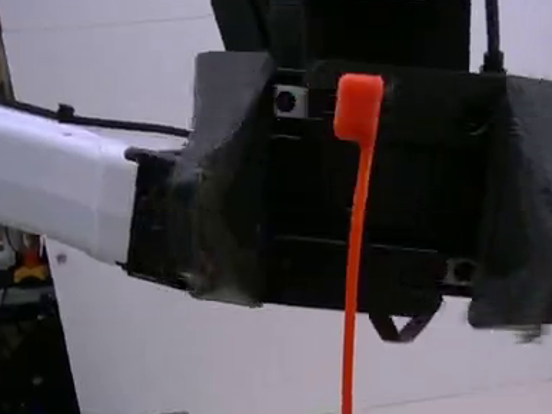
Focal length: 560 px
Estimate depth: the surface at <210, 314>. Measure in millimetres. approx. 846 millimeters
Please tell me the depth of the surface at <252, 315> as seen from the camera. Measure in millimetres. approx. 846 millimeters
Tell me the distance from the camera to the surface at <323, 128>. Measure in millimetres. approx. 160 millimeters
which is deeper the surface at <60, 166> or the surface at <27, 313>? the surface at <27, 313>
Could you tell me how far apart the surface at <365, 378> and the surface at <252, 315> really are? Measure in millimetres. approx. 205 millimeters
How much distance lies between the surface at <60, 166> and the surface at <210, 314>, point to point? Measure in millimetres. approx. 605 millimeters
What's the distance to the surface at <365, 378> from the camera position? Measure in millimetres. approx. 856 millimeters
